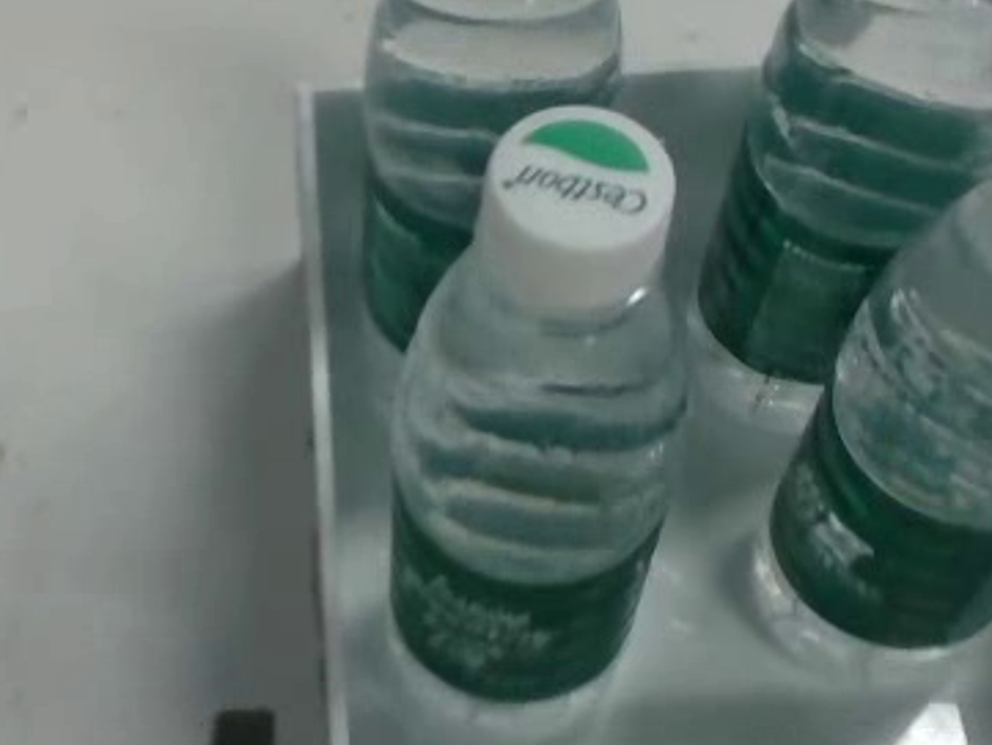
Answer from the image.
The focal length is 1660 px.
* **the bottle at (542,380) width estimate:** 5.6 cm.
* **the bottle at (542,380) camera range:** 31.3 cm.
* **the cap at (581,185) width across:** 3.2 cm.
